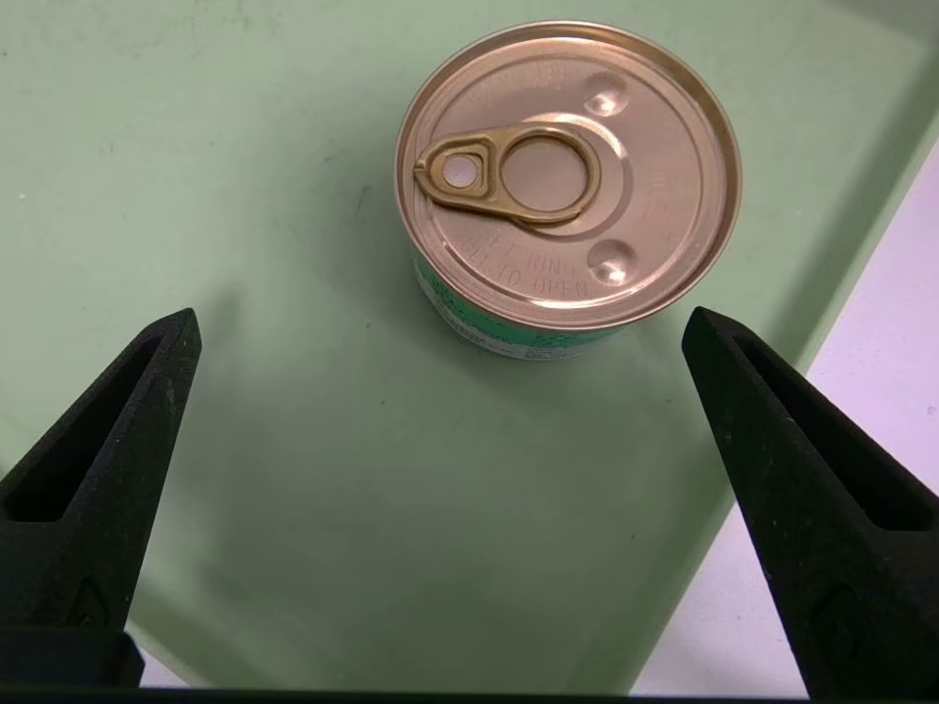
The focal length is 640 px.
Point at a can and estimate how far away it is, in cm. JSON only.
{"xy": [568, 164], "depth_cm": 12.6}
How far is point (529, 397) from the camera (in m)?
0.150
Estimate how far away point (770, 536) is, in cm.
8.9
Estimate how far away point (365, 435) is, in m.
0.151
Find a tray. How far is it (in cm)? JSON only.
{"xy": [55, 169], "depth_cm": 17.2}
